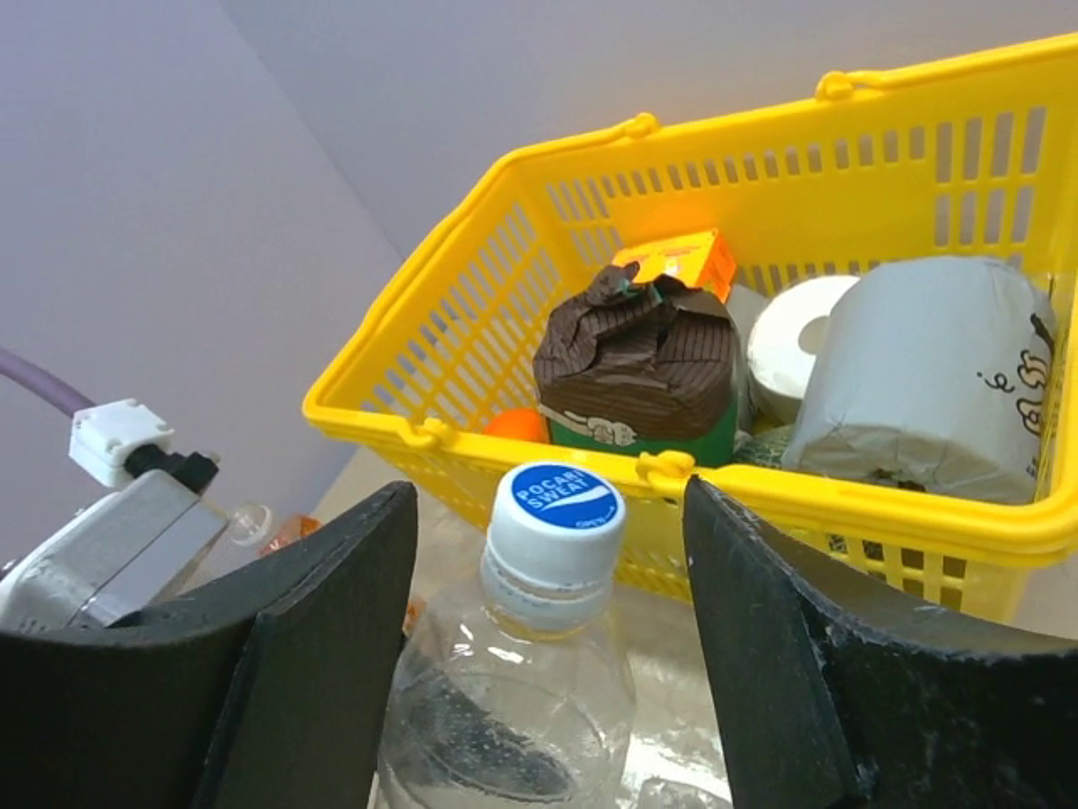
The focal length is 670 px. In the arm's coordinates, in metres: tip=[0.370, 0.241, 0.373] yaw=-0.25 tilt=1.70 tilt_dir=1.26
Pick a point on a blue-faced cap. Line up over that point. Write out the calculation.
Blue-faced cap: pixel (563, 494)
Spot straight below the gripper: (546, 494)
Gap right in the picture ~ 0.004 m
Gap up in the picture ~ -0.001 m
Picture right, in the arm's axes = (cos(yaw), sin(yaw)) = (cos(-0.25), sin(-0.25)) = (0.969, -0.247)
Picture up, in the arm's axes = (-sin(yaw), cos(yaw)) = (0.247, 0.969)
Move = gap right * picture right + gap up * picture up = 0.004 * (0.969, -0.247) + (-0.001) * (0.247, 0.969) = (0.004, -0.002) m
Goal = tip + move = (0.370, 0.241) + (0.004, -0.002) = (0.374, 0.239) m
Distance to move = sqrt(0.004**2 + (-0.002)**2) = 0.004 m
Lined up already (within 0.02 m)? 0.004 < 0.02, so yes
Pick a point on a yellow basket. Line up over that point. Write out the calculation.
Yellow basket: pixel (893, 506)
Spot straight below the gripper: (546, 494)
Gap right in the picture ~ 0.079 m
Gap up in the picture ~ 0.051 m
Picture right, in the arm's axes = (cos(yaw), sin(yaw)) = (cos(-0.25), sin(-0.25)) = (0.969, -0.247)
Picture up, in the arm's axes = (-sin(yaw), cos(yaw)) = (0.247, 0.969)
Move = gap right * picture right + gap up * picture up = 0.079 * (0.969, -0.247) + 0.051 * (0.247, 0.969) = (0.089, 0.030) m
Goal = tip + move = (0.370, 0.241) + (0.089, 0.030) = (0.459, 0.271) m
Distance to move = sqrt(0.089**2 + 0.030**2) = 0.094 m
Lined up already (within 0.02 m)? 0.094 >= 0.02, so no
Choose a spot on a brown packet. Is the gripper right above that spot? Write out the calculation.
Brown packet: pixel (635, 363)
Spot straight below the gripper: (546, 494)
Gap right in the picture ~ -0.003 m
Gap up in the picture ~ 0.169 m
Picture right, in the arm's axes = (cos(yaw), sin(yaw)) = (cos(-0.25), sin(-0.25)) = (0.969, -0.247)
Picture up, in the arm's axes = (-sin(yaw), cos(yaw)) = (0.247, 0.969)
Move = gap right * picture right + gap up * picture up = -0.003 * (0.969, -0.247) + 0.169 * (0.247, 0.969) = (0.039, 0.165) m
Goal = tip + move = (0.370, 0.241) + (0.039, 0.165) = (0.409, 0.406) m
Distance to move = sqrt(0.039**2 + 0.165**2) = 0.170 m
Lined up (within 0.02 m)? 0.170 >= 0.02, so no
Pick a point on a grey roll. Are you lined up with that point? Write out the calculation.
Grey roll: pixel (918, 380)
Spot straight below the gripper: (546, 494)
Gap right in the picture ~ 0.116 m
Gap up in the picture ~ 0.134 m
Picture right, in the arm's axes = (cos(yaw), sin(yaw)) = (cos(-0.25), sin(-0.25)) = (0.969, -0.247)
Picture up, in the arm's axes = (-sin(yaw), cos(yaw)) = (0.247, 0.969)
Move = gap right * picture right + gap up * picture up = 0.116 * (0.969, -0.247) + 0.134 * (0.247, 0.969) = (0.146, 0.101) m
Goal = tip + move = (0.370, 0.241) + (0.146, 0.101) = (0.516, 0.342) m
Distance to move = sqrt(0.146**2 + 0.101**2) = 0.178 m
Lined up (within 0.02 m)? 0.178 >= 0.02, so no
